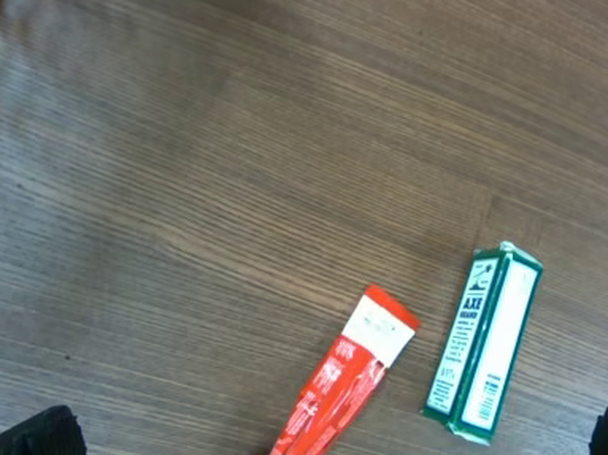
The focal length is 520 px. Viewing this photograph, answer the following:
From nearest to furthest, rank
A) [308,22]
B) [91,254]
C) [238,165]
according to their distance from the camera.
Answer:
[91,254]
[238,165]
[308,22]

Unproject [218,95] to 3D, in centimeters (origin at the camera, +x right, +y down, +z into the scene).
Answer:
(-4.4, -6.8, 27.5)

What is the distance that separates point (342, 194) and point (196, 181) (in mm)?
76

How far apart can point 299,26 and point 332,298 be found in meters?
0.151

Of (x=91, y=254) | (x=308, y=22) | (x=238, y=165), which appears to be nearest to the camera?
(x=91, y=254)

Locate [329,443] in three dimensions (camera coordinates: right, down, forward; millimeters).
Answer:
(12, 105, 245)

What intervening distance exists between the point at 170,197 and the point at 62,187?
0.049m

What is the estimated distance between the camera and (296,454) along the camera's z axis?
241mm

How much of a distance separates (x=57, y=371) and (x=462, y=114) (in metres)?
0.253

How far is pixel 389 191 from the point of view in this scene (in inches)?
11.26

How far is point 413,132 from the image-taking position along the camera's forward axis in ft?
0.966

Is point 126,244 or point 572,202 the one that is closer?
point 126,244

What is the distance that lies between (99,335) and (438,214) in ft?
0.614

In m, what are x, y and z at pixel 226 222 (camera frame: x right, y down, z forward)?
(-0.039, -0.002, 0.265)

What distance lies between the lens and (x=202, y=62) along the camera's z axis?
277mm

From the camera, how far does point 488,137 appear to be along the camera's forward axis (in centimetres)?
30.4

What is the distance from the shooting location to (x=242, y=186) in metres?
0.270

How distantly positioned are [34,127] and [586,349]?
1.063 ft

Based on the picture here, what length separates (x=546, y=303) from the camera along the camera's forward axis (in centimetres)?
29.5

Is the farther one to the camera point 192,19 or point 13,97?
point 192,19

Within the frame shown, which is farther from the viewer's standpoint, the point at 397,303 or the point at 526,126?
the point at 526,126

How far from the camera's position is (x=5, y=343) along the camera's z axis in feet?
0.779

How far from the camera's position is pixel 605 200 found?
314 millimetres
